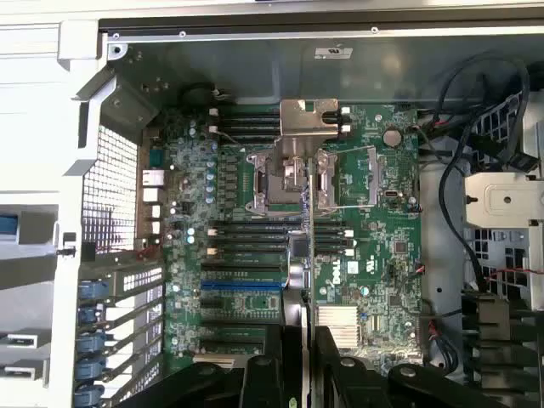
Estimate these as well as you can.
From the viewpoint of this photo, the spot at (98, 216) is 0.27 metres away.
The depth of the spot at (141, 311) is 0.32 metres.
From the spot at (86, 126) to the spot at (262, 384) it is 0.24 metres.
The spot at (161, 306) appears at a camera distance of 0.37 metres.
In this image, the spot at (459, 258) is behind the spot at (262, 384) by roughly 0.28 metres.
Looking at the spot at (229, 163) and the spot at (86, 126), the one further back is the spot at (229, 163).
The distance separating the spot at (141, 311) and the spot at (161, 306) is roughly 0.05 metres.
